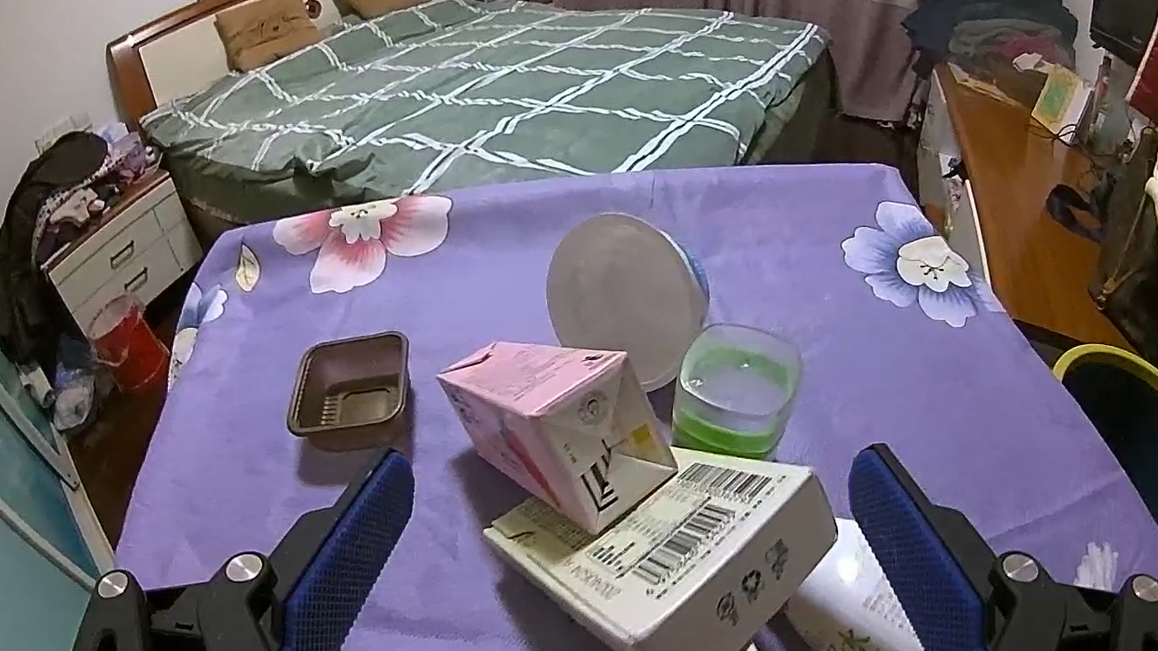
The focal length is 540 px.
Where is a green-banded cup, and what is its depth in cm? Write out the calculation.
Location: (739, 391)
Opposite edges: (677, 379), (794, 402)
Size in pixels = √((794 - 677)² + (402 - 379)²) = 119 px
Physical size ≈ 4.8 cm
Distance = focal length × physical size / size in pixels = 540 × 4.8 / 119 = 21.8 cm
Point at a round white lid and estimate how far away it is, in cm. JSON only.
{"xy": [626, 300], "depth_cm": 27.7}
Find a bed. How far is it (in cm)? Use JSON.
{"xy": [490, 90], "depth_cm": 127.6}
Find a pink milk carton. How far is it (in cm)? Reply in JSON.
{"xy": [556, 426], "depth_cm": 15.6}
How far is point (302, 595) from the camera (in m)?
0.062
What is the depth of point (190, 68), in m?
1.454
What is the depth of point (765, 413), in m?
0.202
